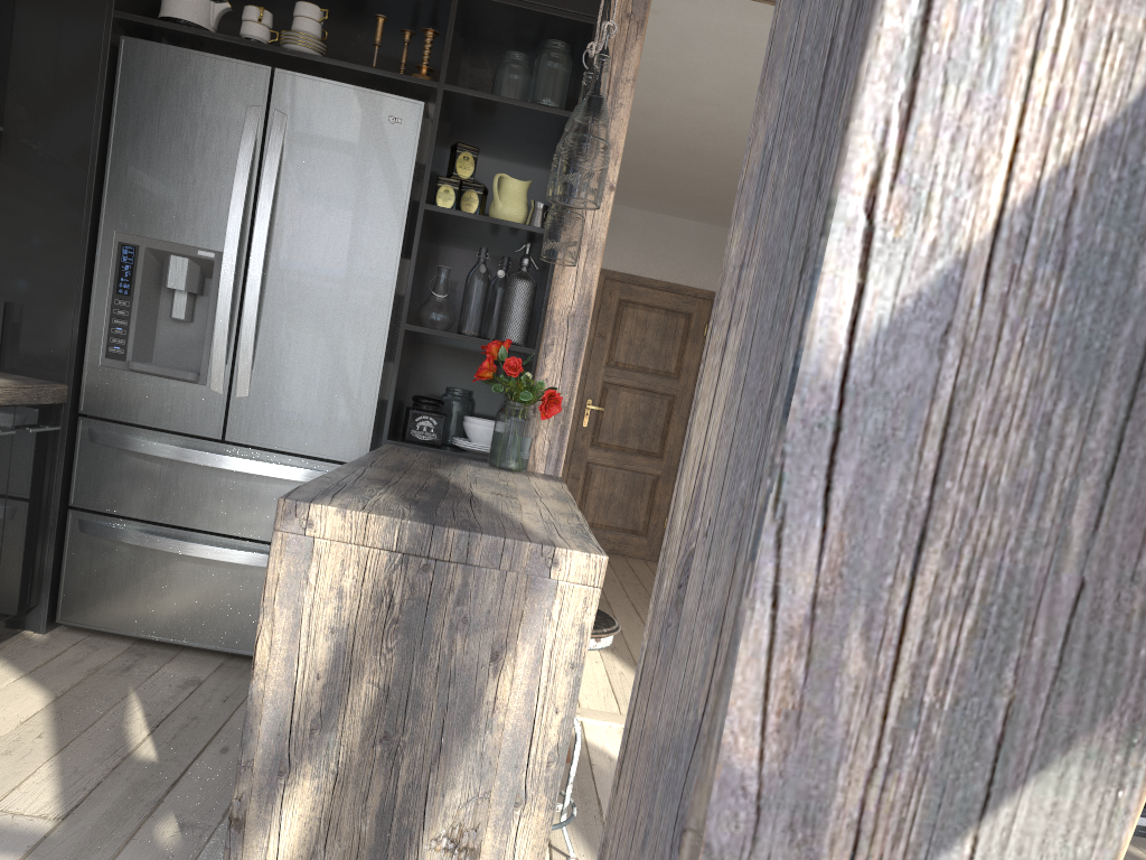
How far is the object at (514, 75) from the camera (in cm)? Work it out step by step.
Endpoints: (517, 51), (510, 98)
Real size ≈ 15.9 cm
Apparent size = √((517 - 510)² + (98 - 51)²) = 48 px
Focal length ≈ 980 px
Distance from the camera = focal length · real size / apparent size = 980 · 15.9 / 48 = 324.6 cm
